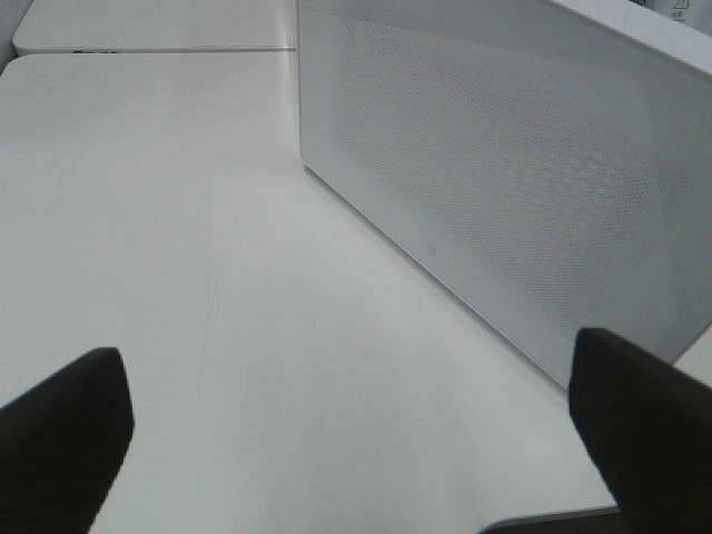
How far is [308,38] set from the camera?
438 mm

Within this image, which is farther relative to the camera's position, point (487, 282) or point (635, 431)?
point (487, 282)

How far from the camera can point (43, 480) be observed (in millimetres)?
90

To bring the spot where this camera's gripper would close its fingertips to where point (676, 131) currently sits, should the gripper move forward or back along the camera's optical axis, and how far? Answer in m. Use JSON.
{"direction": "forward", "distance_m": 0.126}

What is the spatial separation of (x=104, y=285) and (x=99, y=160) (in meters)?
0.164

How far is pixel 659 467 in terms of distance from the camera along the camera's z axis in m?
0.093

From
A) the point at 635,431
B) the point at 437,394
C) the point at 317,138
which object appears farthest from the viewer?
the point at 317,138

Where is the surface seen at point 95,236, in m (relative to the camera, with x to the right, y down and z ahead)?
(-0.225, -0.005, 0.480)

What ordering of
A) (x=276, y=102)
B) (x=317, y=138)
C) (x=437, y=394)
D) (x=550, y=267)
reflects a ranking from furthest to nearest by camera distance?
(x=276, y=102), (x=317, y=138), (x=437, y=394), (x=550, y=267)

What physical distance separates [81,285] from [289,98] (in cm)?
31.0

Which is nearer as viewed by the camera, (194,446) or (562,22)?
(562,22)

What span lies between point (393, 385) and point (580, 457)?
130mm

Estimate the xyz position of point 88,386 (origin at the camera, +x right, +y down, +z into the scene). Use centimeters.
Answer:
(-4.9, 2.7, 10.3)

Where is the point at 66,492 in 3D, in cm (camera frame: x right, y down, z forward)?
(-5.0, 4.3, 9.6)

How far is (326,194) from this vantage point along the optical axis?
1.724 feet

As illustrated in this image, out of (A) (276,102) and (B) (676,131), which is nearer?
(B) (676,131)

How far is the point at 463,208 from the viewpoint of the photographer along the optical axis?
15.23 inches

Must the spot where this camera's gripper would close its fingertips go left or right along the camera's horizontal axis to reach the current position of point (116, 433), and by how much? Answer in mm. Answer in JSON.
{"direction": "left", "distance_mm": 49}

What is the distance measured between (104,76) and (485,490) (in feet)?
1.964

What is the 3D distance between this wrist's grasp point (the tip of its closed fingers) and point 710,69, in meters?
0.207

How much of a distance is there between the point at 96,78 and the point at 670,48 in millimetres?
609

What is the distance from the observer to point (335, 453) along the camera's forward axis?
359 millimetres

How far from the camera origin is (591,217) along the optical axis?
304 mm

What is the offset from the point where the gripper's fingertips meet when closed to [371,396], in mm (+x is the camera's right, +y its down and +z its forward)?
(12, 76, 266)

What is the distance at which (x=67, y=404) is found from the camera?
0.096 m

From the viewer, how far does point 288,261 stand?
467 millimetres

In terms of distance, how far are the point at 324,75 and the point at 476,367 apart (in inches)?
10.18
